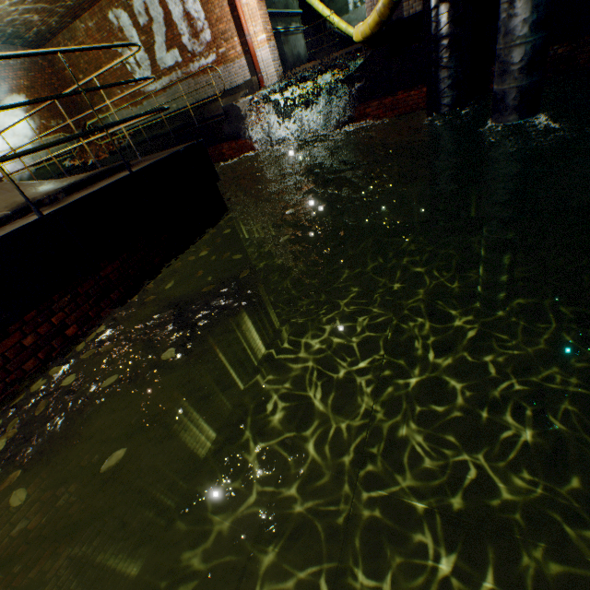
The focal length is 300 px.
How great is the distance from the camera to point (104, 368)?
3625mm

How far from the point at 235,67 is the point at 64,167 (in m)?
8.97

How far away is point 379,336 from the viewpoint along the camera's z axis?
7137mm

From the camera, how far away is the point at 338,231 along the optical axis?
10258mm

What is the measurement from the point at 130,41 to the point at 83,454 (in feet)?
46.9

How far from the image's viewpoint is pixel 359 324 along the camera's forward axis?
754 centimetres

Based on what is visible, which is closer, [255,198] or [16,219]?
[16,219]

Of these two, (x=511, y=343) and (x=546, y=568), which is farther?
(x=511, y=343)

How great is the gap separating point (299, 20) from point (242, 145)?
26.2ft

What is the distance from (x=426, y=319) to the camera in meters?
7.39

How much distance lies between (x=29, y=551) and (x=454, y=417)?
618cm

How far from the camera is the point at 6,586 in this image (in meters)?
2.85

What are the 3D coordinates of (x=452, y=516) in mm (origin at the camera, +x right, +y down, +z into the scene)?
(2267, 3197, 4254)

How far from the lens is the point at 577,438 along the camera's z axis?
4.68 meters

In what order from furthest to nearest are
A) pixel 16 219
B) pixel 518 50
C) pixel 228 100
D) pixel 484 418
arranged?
1. pixel 228 100
2. pixel 484 418
3. pixel 518 50
4. pixel 16 219

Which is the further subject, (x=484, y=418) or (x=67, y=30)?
(x=67, y=30)

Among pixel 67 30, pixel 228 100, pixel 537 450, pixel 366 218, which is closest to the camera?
pixel 537 450

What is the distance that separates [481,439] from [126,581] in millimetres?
5707

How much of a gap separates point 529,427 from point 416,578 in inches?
118

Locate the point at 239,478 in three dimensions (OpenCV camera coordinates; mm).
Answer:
(-952, 3139, 5035)

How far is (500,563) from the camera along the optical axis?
3764 mm

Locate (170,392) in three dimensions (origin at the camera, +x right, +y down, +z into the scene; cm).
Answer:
(-189, 147, 447)

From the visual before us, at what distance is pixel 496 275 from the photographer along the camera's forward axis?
621 centimetres
